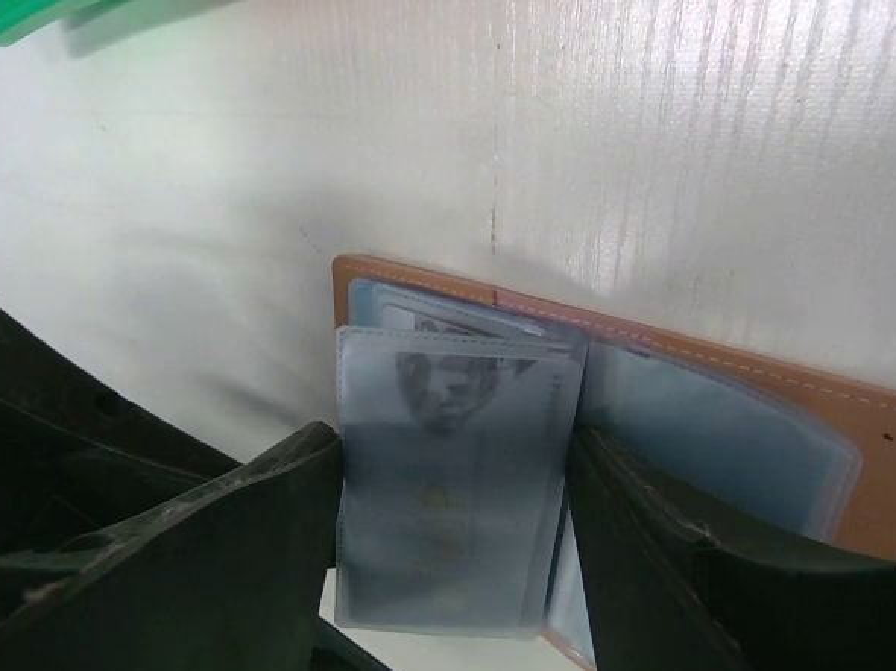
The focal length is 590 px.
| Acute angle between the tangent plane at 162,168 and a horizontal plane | 0 deg |
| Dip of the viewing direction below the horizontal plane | 47 deg |
